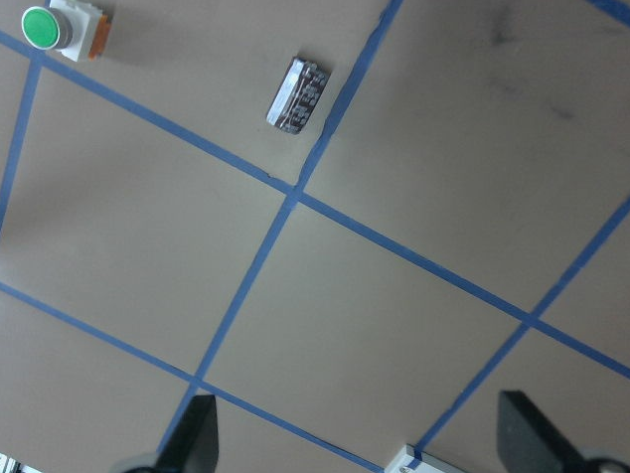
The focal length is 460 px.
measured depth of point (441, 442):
491 mm
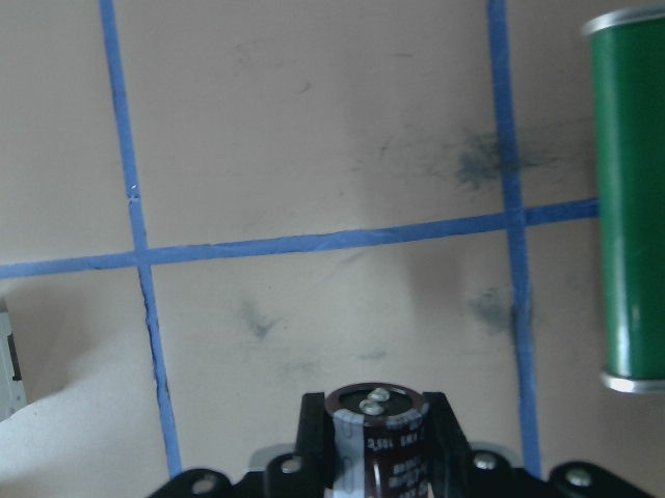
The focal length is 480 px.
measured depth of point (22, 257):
349 mm
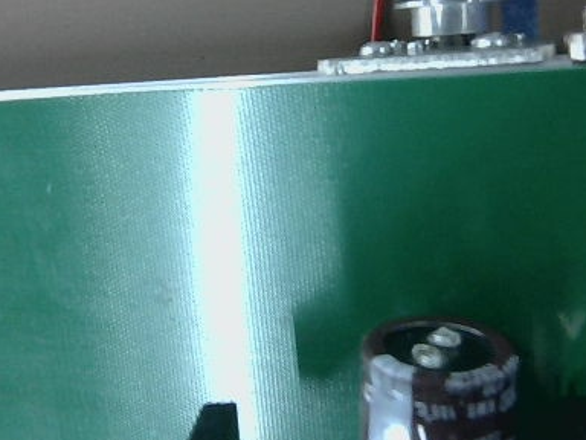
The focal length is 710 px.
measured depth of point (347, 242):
160 mm
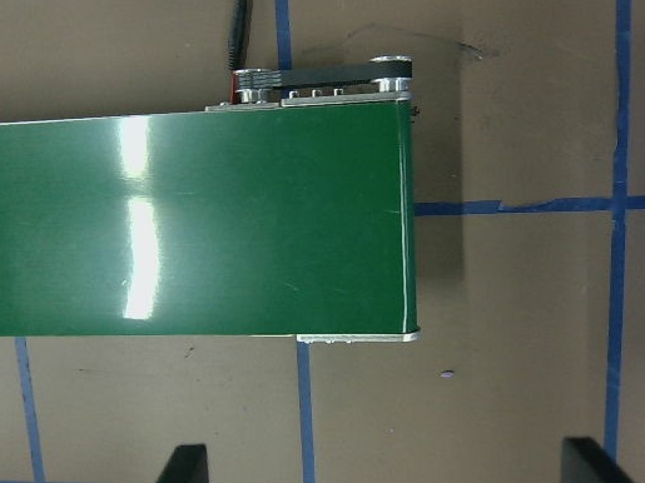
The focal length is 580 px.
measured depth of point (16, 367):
511 mm
